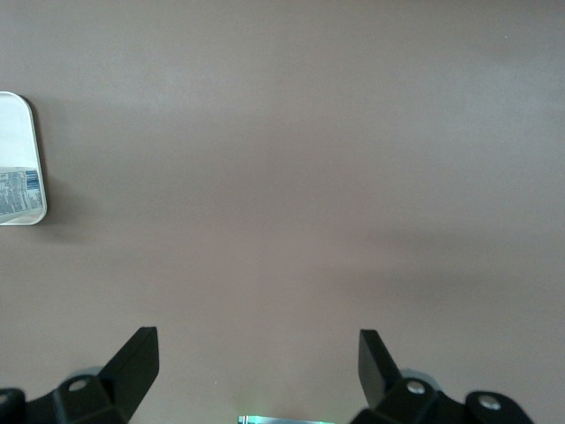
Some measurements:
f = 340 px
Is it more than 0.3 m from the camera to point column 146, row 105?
Yes
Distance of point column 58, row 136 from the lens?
0.568 m
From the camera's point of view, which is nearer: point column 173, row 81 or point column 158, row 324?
Point column 173, row 81
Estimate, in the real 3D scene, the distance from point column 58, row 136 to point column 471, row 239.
0.729 m
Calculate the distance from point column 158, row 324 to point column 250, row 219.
0.270 m
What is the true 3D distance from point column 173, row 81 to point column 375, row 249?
0.440 m
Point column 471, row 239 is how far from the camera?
0.595 m
